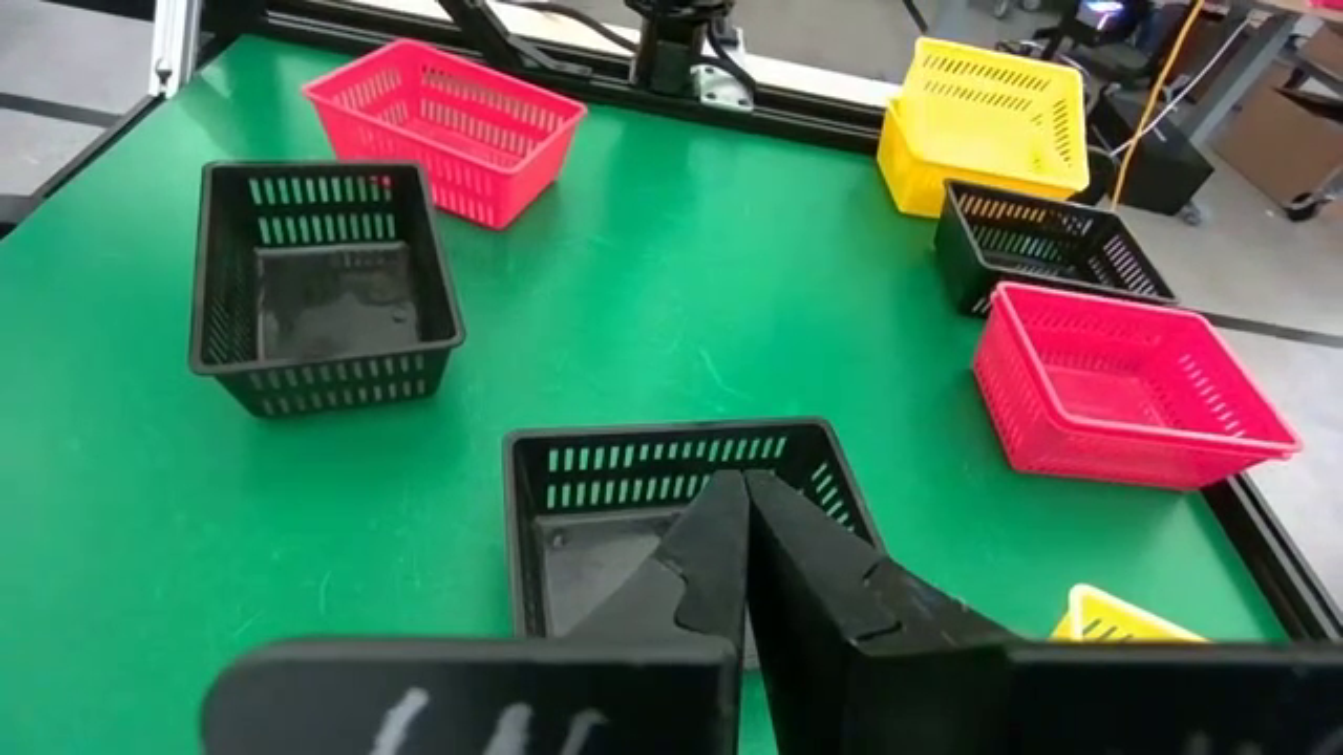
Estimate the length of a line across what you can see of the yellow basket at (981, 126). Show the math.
Actual size ≈ 16.8 cm
Edges: (884, 129), (1083, 116)
Apparent size = sqrt((1083 - 884)^2 + (129 - 116)^2) = 199 px
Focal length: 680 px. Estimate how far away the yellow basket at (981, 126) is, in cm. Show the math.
Depth = focal length * actual size / apparent size = 680 * 16.8 / 199 = 57.4 cm
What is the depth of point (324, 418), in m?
0.33
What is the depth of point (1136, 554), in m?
0.37
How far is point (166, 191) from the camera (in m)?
0.41
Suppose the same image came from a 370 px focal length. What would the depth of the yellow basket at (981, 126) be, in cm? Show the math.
Depth = focal length * actual size / apparent size = 370 * 16.8 / 199 = 31.2 cm
